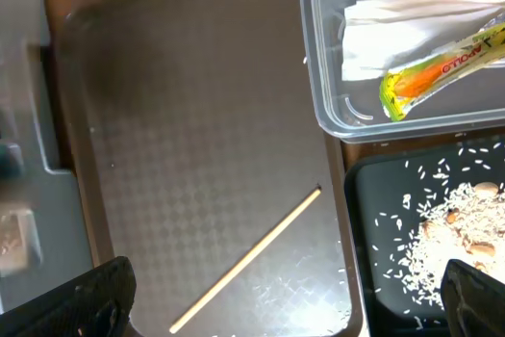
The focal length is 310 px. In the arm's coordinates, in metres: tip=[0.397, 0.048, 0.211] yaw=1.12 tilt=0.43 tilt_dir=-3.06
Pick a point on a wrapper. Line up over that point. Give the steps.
Wrapper: pixel (470, 53)
Spot straight below the gripper: (334, 196)
Offset right in the picture ~ 0.105 m
Offset up in the picture ~ 0.120 m
Picture right, in the arm's axes = (cos(yaw), sin(yaw)) = (cos(1.12), sin(1.12)) = (0.436, 0.900)
Picture up, in the arm's axes = (-sin(yaw), cos(yaw)) = (-0.900, 0.436)
Move = offset right * picture right + offset up * picture up = 0.105 * (0.436, 0.900) + 0.120 * (-0.900, 0.436) = (-0.062, 0.147) m
Goal = tip + move = (0.397, 0.048) + (-0.062, 0.147) = (0.335, 0.195) m
Distance to move = sqrt((-0.062)**2 + 0.147**2) = 0.160 m
Lined up before the move (within 0.02 m)? 0.160 >= 0.02, so no
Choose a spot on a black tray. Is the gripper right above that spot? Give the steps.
Black tray: pixel (364, 193)
Spot straight below the gripper: (334, 196)
Offset right in the picture ~ 0.027 m
Offset up in the picture ~ 0.004 m
Picture right, in the arm's axes = (cos(yaw), sin(yaw)) = (cos(1.12), sin(1.12)) = (0.436, 0.900)
Picture up, in the arm's axes = (-sin(yaw), cos(yaw)) = (-0.900, 0.436)
Move = offset right * picture right + offset up * picture up = 0.027 * (0.436, 0.900) + 0.004 * (-0.900, 0.436) = (0.008, 0.026) m
Goal = tip + move = (0.397, 0.048) + (0.008, 0.026) = (0.405, 0.074) m
Distance to move = sqrt(0.008**2 + 0.026**2) = 0.027 m
Lined up (within 0.02 m)? 0.027 >= 0.02, so no
